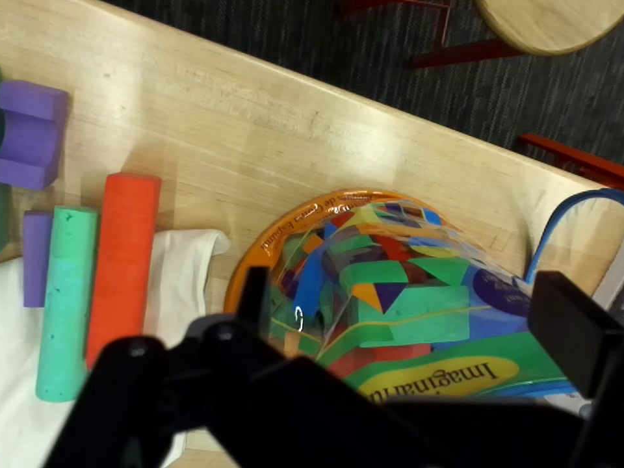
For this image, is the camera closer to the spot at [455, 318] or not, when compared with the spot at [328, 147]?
Yes.
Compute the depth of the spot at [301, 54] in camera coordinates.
134.6 cm, roughly.
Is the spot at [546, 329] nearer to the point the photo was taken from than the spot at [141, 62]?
Yes.
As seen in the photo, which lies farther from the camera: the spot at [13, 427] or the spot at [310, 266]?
The spot at [13, 427] is farther.
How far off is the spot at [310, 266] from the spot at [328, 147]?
Around 13.9 cm.
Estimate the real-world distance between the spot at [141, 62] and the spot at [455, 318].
31.9 cm
